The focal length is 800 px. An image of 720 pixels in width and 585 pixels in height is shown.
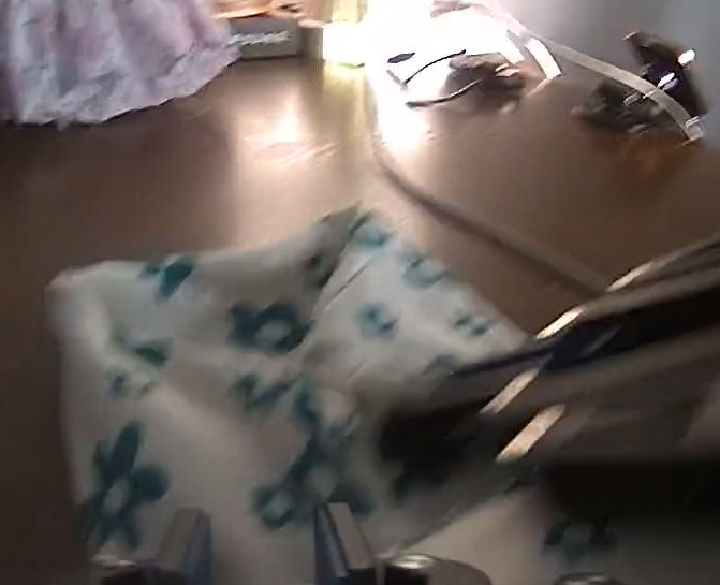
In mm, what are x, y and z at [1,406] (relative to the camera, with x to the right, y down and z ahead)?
(-120, 38, 247)

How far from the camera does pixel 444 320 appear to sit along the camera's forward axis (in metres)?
0.283

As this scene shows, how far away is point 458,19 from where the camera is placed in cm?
78.3

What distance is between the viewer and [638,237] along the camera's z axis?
1.361 feet

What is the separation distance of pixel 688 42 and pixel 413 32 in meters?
0.589

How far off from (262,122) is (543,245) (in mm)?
235

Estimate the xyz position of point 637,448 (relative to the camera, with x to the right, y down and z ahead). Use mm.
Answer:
(50, 27, 134)

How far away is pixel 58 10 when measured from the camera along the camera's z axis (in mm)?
505

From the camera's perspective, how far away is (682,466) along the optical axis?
0.412 feet

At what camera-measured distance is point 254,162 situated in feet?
1.546

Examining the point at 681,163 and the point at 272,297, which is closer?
the point at 272,297

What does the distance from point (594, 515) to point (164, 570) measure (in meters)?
0.083

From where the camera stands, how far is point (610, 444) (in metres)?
0.139

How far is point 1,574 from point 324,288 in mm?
153

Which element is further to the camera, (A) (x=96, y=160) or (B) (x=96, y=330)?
(A) (x=96, y=160)

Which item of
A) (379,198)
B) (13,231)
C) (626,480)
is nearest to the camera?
(626,480)

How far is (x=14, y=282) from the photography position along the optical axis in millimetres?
323

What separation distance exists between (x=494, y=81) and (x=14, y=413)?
542 millimetres

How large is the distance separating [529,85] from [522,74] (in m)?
0.048

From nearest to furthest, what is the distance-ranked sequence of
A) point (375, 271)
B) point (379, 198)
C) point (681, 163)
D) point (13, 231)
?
1. point (375, 271)
2. point (13, 231)
3. point (379, 198)
4. point (681, 163)

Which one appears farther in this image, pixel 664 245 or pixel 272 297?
pixel 664 245

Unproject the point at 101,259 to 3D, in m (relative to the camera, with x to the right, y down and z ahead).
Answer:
(-0.117, -0.016, 0.348)

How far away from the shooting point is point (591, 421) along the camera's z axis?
151mm
